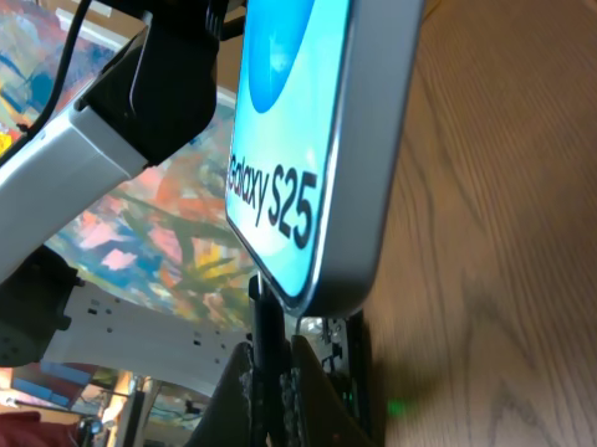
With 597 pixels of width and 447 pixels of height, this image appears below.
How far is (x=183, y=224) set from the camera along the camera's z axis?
116.4cm

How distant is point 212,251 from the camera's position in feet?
4.13

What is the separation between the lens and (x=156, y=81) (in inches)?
8.39

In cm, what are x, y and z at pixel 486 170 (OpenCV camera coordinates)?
(20.7, -5.9, 46.9)

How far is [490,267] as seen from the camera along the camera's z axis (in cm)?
42.1

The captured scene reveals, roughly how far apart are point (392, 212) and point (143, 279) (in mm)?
1080

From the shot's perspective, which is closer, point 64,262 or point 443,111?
point 64,262

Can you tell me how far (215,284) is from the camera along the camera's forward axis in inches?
55.20

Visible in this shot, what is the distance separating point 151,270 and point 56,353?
1069mm

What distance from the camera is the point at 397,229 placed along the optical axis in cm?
56.6

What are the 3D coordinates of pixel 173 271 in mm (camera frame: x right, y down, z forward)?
(-430, 164, 1351)

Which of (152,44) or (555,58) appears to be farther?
(555,58)

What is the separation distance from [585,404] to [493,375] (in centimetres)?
7.4

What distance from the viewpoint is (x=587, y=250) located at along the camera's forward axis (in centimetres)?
34.9

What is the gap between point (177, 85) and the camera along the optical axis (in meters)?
0.22

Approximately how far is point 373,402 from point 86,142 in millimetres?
430

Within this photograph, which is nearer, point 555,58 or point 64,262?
point 64,262
